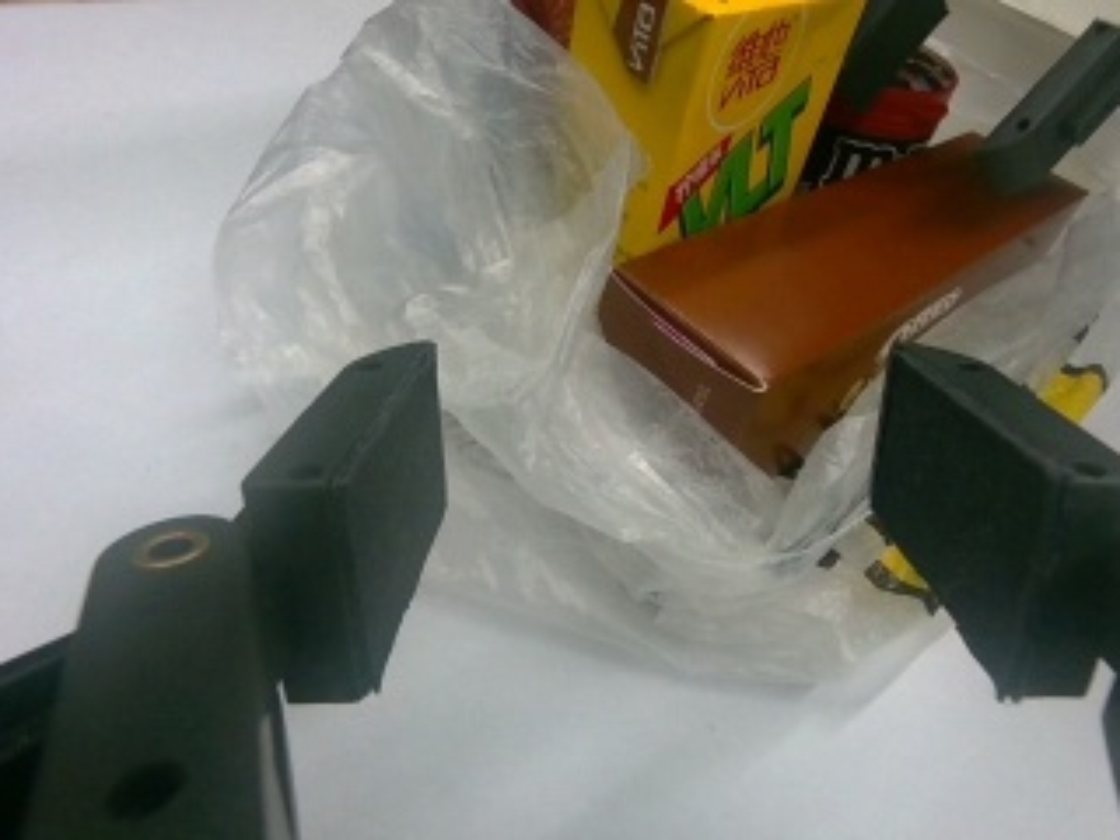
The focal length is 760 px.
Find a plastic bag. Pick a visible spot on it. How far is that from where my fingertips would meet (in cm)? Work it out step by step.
Where the fingertips would meet: pixel (646, 386), depth ~ 10.8 cm
Plastic bag: pixel (418, 225), depth ~ 19.5 cm
Forward = object depth - fingertip depth = 19.5 - 10.8 = 8.7 cm
Right of the fingertips ~ -5.5 cm
Down from the fingertips ~ -4.5 cm
Straight-line distance = sqrt(forward**2 + right**2 + down**2) = sqrt(8.7**2 + (-5.5)**2 + (-4.5)**2) = 11.2 cm
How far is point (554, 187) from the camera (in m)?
0.180
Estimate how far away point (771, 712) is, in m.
0.168
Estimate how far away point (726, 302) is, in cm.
17.8
